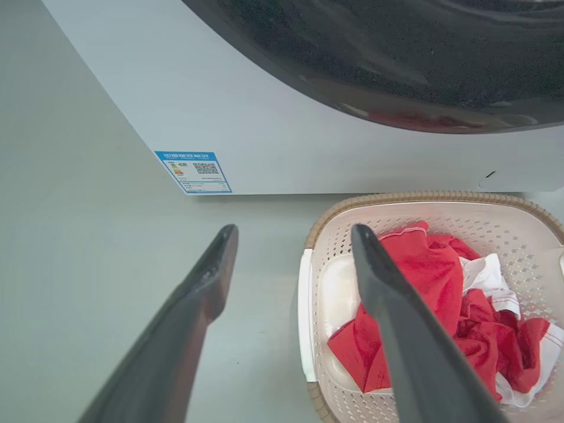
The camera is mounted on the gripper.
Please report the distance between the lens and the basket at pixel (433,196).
Looks like 306 millimeters.
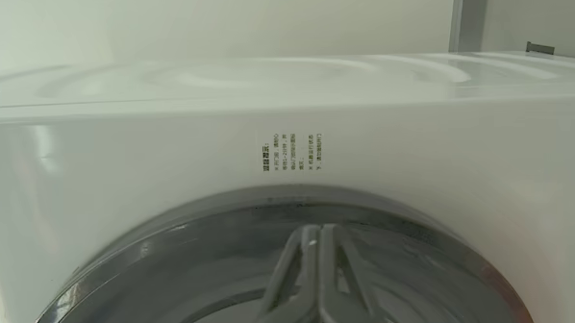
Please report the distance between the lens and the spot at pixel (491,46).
Looks like 948 millimeters.
